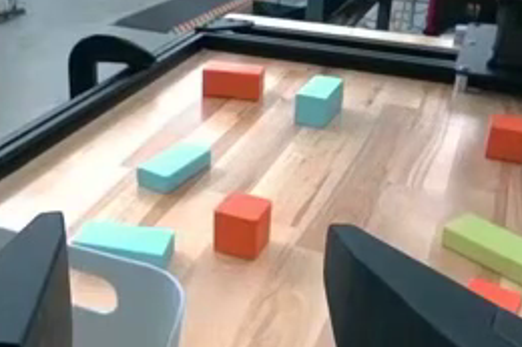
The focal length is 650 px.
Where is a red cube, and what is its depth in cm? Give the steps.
Pixel: (241, 223)
Edge pixels: (238, 257), (244, 193)
Apparent span = √((244 - 238)² + (257 - 193)²) = 64 px
Real span ≈ 4.2 cm
Distance = focal length · real span / apparent span = 650 · 4.2 / 64 = 42.7 cm
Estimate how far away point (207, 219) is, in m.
0.47
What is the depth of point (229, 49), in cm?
82.0
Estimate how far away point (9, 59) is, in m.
3.39
